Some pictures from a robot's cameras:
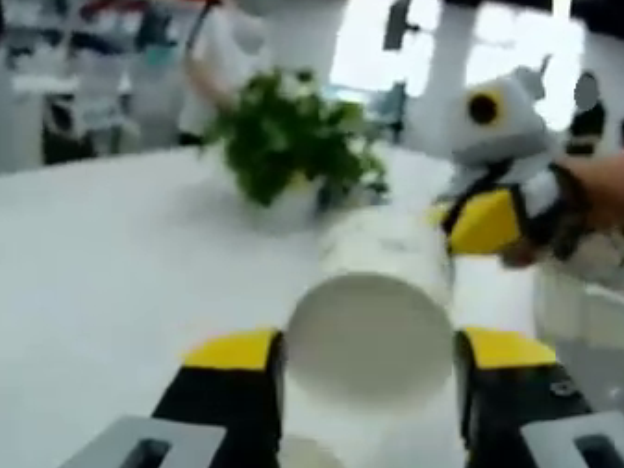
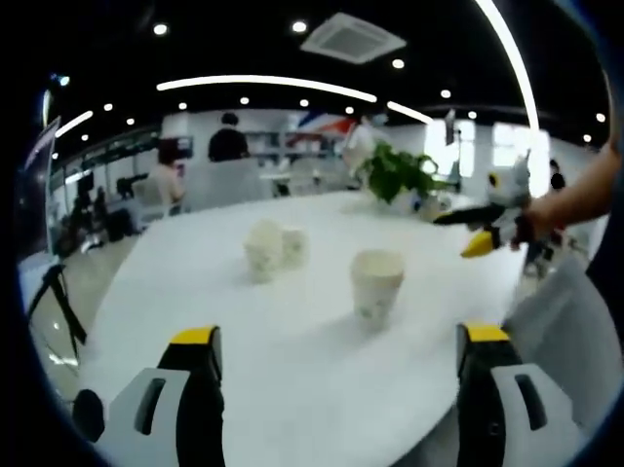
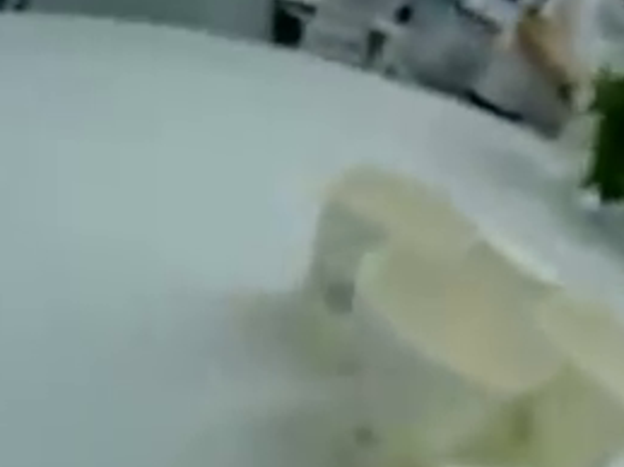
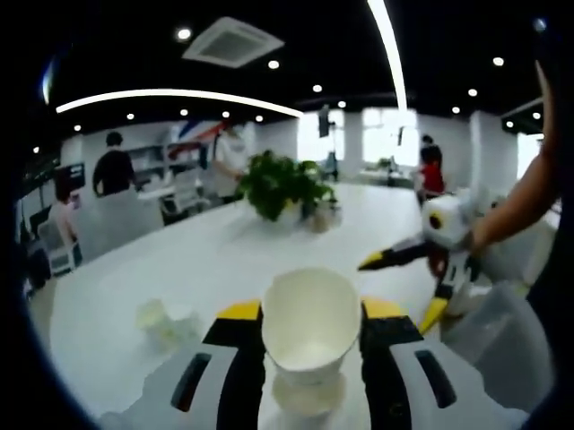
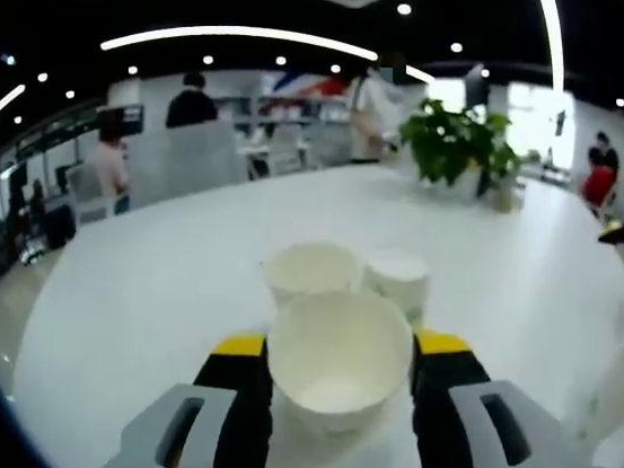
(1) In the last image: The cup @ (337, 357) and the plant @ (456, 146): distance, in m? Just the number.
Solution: 0.606
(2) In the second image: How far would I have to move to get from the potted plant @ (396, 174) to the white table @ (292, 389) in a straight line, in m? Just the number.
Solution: 0.767
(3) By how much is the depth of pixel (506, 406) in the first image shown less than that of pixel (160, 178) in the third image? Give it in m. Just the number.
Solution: 0.285
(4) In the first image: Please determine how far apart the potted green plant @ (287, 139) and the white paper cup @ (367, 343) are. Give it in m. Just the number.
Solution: 0.627
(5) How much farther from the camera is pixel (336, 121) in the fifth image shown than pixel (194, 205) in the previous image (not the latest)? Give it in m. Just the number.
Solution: 2.393
